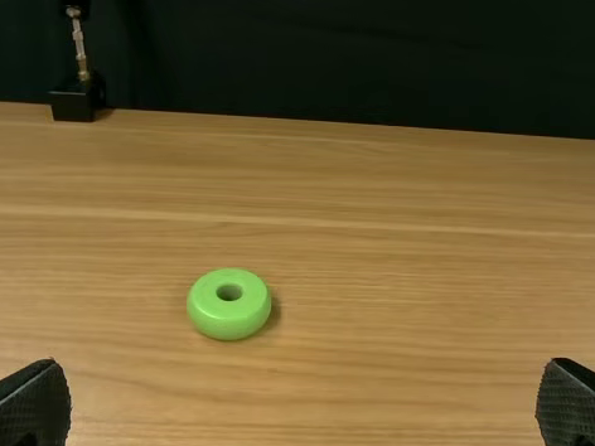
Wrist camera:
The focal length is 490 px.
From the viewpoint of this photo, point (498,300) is 35.6 centimeters away.
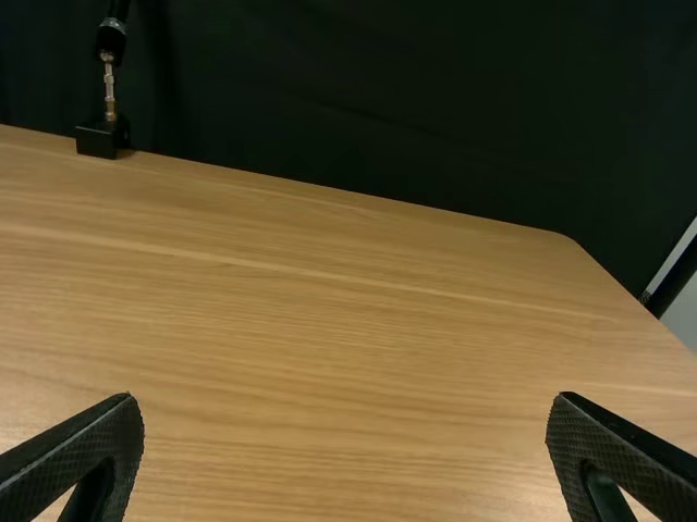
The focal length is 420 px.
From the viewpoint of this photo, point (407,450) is 27.3 centimeters away.
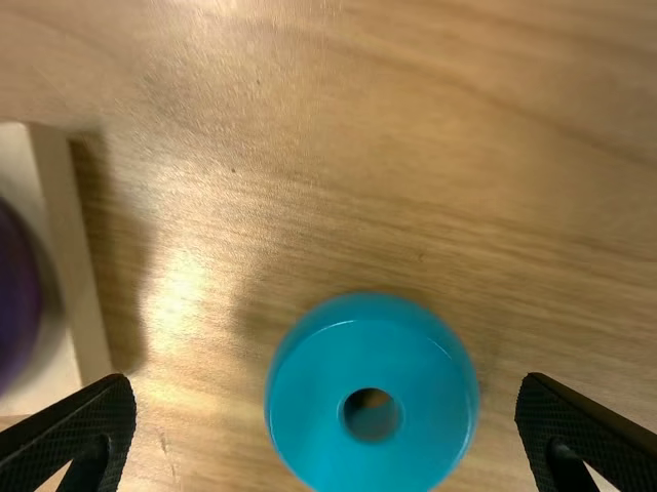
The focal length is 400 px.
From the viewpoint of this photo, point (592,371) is 12.3 centimeters away.
